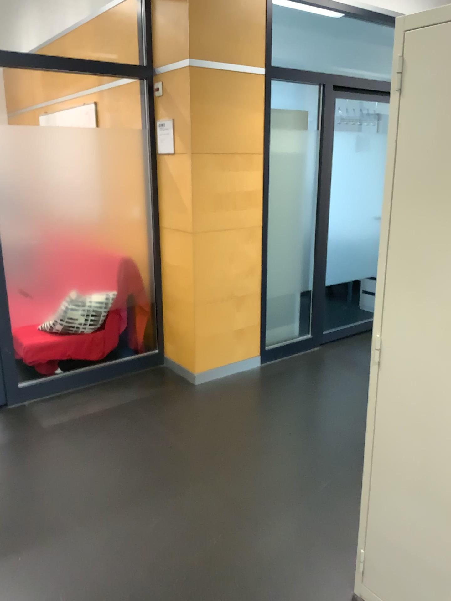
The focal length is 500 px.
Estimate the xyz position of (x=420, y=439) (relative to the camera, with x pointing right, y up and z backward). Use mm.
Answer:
(583, -432, -1500)

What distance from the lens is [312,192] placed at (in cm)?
391

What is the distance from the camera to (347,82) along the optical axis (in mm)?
3805

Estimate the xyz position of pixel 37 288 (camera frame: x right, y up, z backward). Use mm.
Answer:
(-1208, 33, -3260)

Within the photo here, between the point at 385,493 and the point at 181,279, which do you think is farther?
the point at 181,279

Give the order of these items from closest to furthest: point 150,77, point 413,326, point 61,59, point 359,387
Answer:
point 413,326 < point 61,59 < point 150,77 < point 359,387

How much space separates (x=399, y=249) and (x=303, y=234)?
8.55ft

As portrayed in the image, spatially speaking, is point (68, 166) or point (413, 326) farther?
point (68, 166)

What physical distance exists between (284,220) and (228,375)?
1.30 m

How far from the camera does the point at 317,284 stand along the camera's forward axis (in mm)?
4090

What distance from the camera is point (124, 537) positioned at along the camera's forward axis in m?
2.09

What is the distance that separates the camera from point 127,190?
3525 millimetres

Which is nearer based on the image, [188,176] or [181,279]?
[188,176]

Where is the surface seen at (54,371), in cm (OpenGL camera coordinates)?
(-117, -53, -346)

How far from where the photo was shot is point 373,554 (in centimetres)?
173

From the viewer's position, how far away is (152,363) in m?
3.87

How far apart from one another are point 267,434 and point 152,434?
2.16 ft

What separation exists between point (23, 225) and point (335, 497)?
2356 millimetres

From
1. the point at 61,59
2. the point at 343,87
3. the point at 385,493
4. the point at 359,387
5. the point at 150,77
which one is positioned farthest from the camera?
the point at 343,87

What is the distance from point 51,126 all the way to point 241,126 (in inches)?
47.9

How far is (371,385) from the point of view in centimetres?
162

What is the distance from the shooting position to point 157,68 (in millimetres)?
3227

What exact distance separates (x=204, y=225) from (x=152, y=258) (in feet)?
1.88
